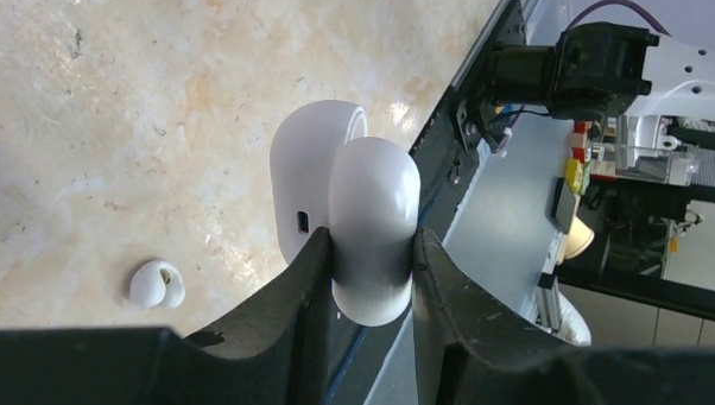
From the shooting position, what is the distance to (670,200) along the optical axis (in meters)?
4.978

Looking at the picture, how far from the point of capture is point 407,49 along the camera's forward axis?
1.343 ft

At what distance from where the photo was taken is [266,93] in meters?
0.290

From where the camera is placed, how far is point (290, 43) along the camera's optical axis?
298mm

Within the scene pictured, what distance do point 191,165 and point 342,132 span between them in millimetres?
143

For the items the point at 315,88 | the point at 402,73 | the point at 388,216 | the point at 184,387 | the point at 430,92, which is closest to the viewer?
the point at 184,387

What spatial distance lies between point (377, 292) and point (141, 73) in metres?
0.154

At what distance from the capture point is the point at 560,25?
2.453 feet

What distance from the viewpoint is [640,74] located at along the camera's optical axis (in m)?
0.434

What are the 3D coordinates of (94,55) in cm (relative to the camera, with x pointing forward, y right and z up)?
(20.8, -10.7, 6.0)

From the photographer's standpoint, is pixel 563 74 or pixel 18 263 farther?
pixel 563 74

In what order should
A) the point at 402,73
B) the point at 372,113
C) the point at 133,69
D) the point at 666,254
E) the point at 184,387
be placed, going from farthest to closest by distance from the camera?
the point at 666,254, the point at 402,73, the point at 372,113, the point at 133,69, the point at 184,387

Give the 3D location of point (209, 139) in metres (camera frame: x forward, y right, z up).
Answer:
(0.263, -0.075, 0.032)

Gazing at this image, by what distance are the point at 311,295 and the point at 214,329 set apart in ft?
0.074

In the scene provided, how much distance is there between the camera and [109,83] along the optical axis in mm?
215

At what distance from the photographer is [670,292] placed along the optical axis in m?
3.964

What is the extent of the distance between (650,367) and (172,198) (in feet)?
0.804

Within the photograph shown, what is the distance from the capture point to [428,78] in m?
0.447

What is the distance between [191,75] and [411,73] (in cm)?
21.9

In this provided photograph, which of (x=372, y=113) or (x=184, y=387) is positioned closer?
(x=184, y=387)

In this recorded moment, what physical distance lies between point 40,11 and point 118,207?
84 millimetres

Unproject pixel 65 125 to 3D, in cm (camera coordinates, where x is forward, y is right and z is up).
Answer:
(20.4, -11.5, 3.1)
